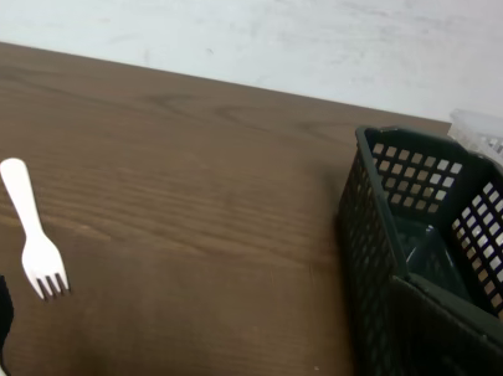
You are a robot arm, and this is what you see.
The black basket located at (451, 264) lies roughly 0.34 metres from the fingertips.
The fork located at (31, 231) lies ahead of the gripper tips, along the gripper axis, by 0.18 metres.
To line the gripper up with the fork located at (31, 231), it needs to move 0.12 metres left.
